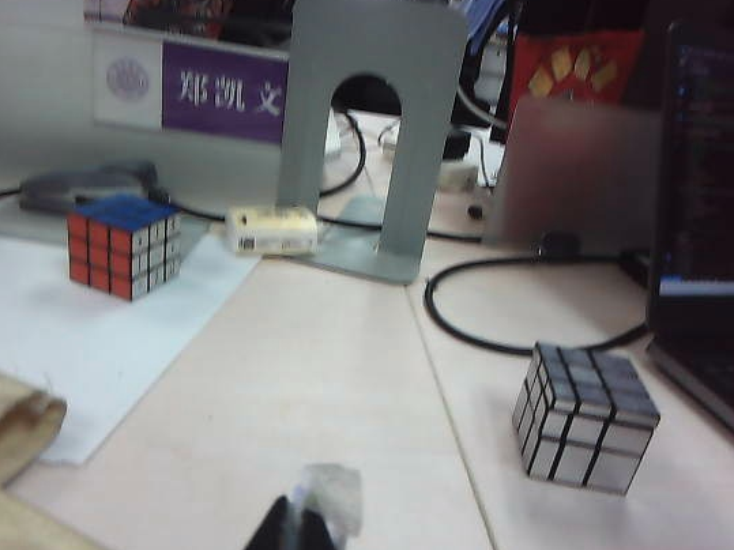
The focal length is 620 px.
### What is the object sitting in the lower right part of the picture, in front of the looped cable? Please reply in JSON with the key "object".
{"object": "silver mirror-style puzzle cube"}

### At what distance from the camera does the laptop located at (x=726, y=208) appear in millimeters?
500 millimeters.

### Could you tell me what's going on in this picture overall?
It shows a slightly blurry, cluttered desk with two puzzle cubes, a grey metal bookend, some cables and part of a laptop at the right. A sheet of white paper lies on the left, and a purple and white name sign is in the background. The dark tip of what looks like a gripper pokes in at the bottom.

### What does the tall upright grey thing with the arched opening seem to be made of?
It seems to be made of painted sheet metal.

